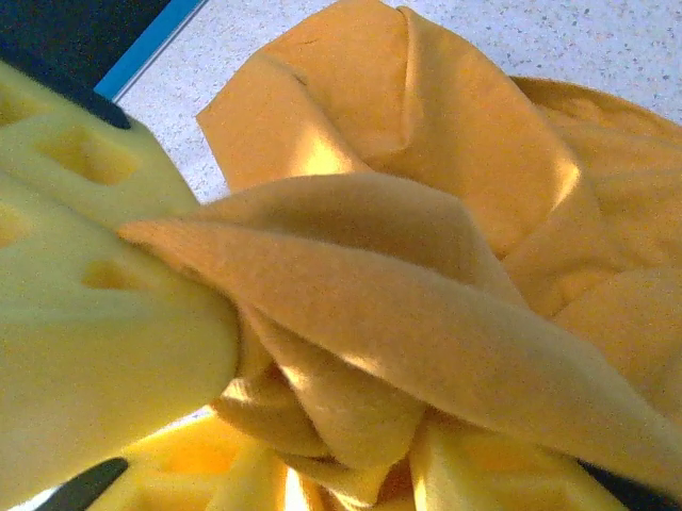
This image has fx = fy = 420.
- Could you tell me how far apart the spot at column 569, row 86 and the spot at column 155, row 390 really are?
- I get 11.4 inches.
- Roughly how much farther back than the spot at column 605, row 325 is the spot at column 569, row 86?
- 2.9 inches.
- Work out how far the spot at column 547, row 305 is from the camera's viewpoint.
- It's 7.8 inches away.
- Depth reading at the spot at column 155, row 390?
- About 1.8 inches.
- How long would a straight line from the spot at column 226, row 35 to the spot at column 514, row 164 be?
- That's roughly 15.4 inches.
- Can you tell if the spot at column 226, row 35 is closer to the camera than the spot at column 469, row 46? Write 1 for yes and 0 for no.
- 0
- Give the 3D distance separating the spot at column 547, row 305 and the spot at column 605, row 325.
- Best guess: 1.0 inches.
